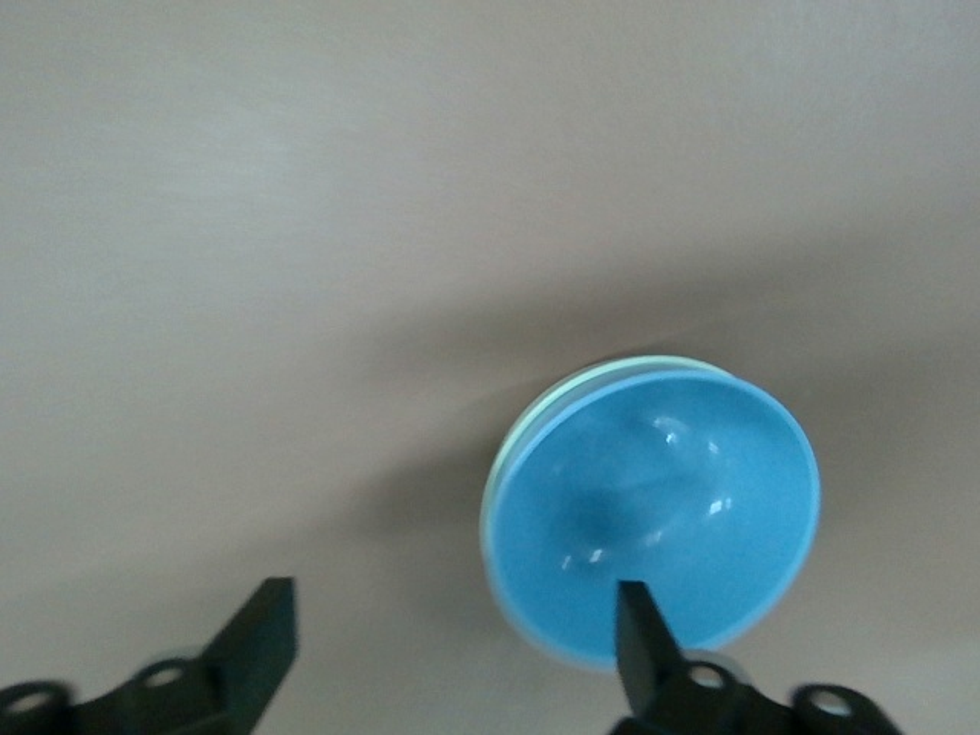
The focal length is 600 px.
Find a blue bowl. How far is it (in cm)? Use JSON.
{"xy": [660, 496], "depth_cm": 27.7}
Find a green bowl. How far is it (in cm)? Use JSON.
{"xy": [525, 432], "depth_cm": 25.0}
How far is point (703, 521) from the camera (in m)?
0.273
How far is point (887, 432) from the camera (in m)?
0.311
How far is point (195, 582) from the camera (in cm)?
28.2
